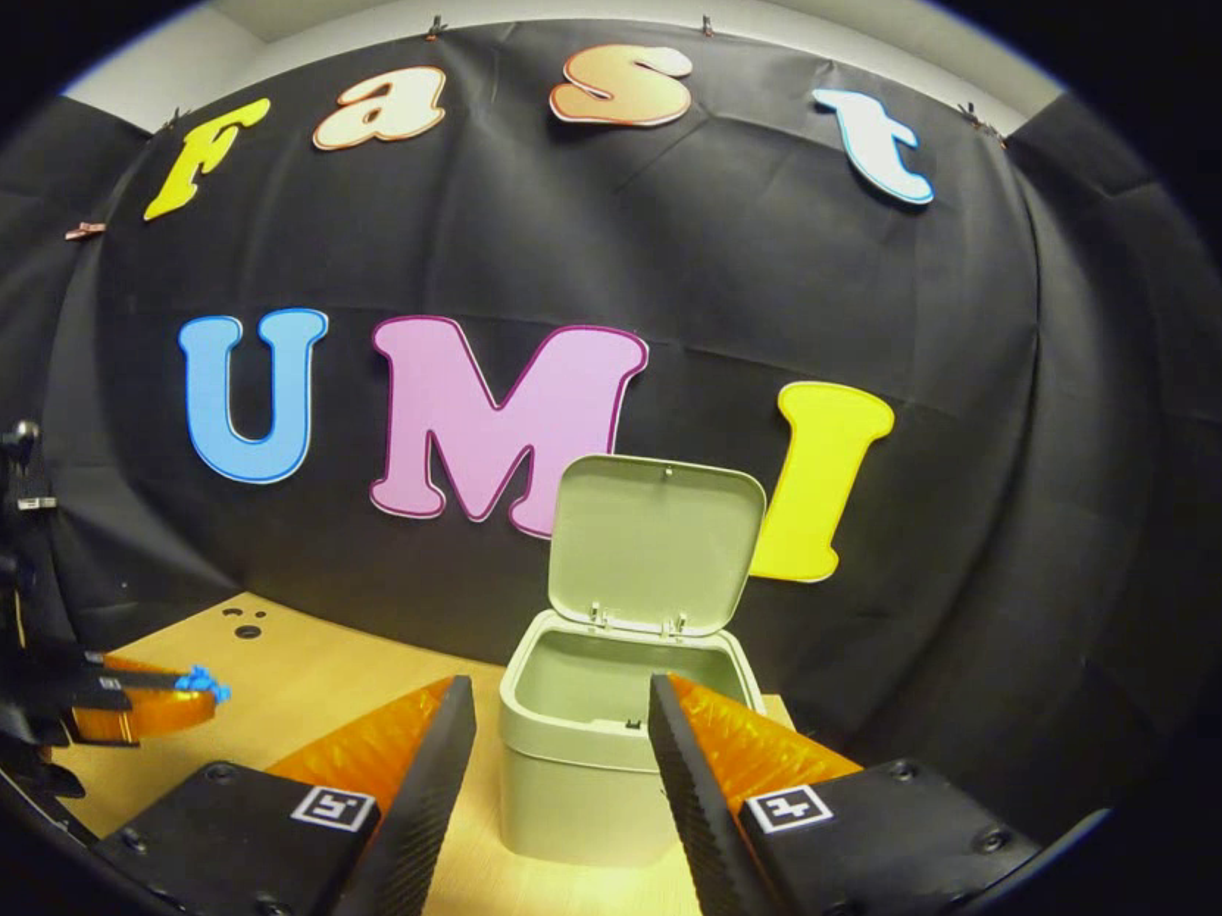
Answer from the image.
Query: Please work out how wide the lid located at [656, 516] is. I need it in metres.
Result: roughly 0.186m
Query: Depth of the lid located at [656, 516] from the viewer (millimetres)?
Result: roughly 411mm
